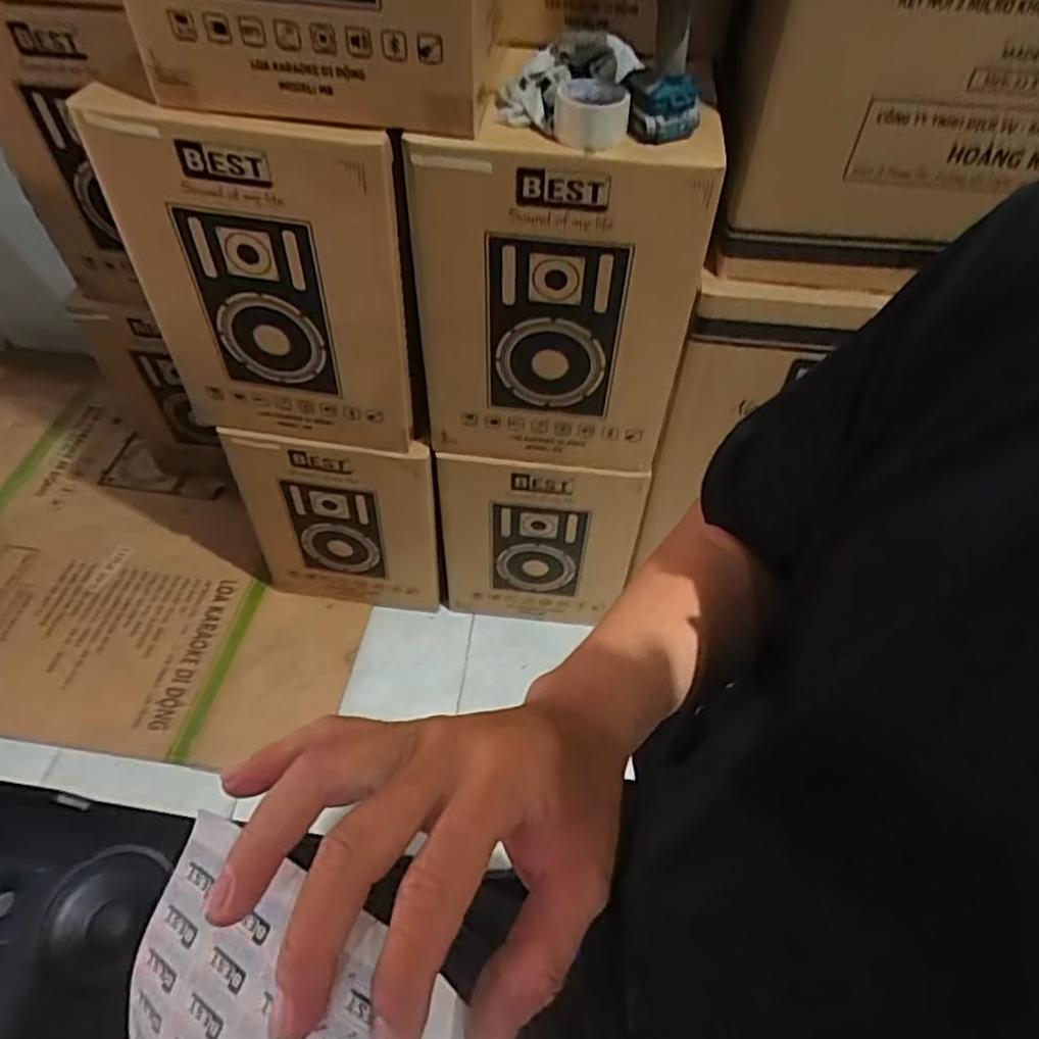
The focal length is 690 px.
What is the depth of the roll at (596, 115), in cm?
84.6
